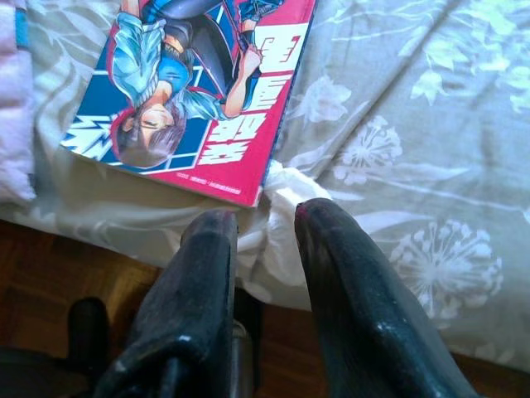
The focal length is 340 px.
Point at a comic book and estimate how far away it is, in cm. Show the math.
Pixel: (183, 105)
Edges: (103, 50), (285, 105)
Size in the image = √((285 − 103)² + (105 − 50)²) = 190 px
True size ≈ 15.2 cm
Depth = focal length × true size / size in the image = 340 × 15.2 / 190 = 27.2 cm
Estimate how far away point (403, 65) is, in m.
0.286
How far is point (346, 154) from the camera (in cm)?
27.2
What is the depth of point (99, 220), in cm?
27.3
